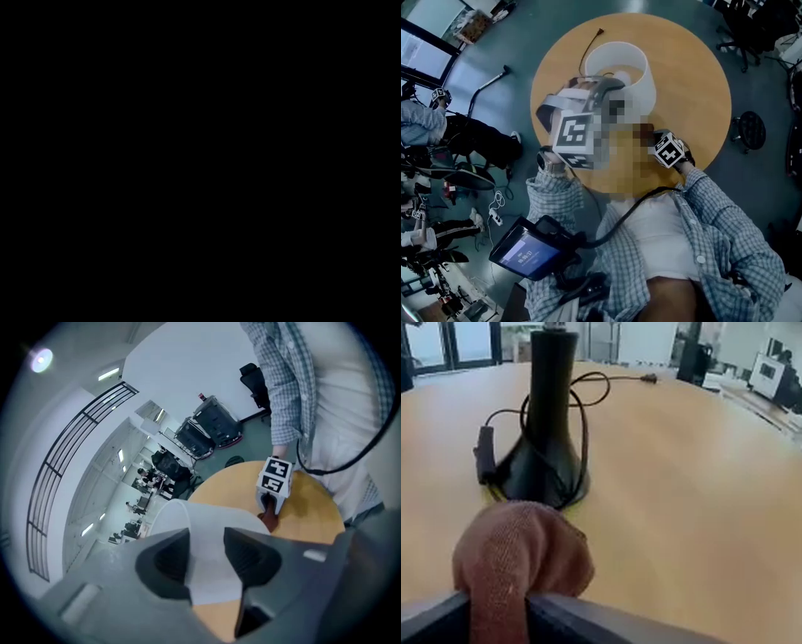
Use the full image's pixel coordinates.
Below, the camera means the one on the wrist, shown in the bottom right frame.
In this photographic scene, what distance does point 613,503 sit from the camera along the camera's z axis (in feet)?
0.665

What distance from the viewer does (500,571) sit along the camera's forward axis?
0.285ft

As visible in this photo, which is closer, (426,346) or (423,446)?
(423,446)

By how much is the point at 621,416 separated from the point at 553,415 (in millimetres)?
199

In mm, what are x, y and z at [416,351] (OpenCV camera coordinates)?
(-2671, -2181, 2329)

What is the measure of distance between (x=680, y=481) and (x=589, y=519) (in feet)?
0.394

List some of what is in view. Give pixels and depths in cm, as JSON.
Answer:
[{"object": "rust-brown cloth", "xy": [515, 555], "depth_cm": 9.3}]

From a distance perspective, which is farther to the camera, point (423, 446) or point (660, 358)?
point (660, 358)

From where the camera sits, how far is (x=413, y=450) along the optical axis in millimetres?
191

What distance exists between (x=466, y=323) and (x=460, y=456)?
3754mm

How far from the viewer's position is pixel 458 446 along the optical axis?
21.5cm

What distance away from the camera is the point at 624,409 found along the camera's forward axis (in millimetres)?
385

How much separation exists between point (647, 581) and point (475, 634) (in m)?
0.113

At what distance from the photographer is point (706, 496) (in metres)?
0.242

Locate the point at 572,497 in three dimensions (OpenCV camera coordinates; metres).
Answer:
(-0.024, 0.013, 0.192)

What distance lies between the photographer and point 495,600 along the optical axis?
8.2cm

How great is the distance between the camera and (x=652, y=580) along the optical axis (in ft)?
0.502

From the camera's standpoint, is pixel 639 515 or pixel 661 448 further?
pixel 661 448
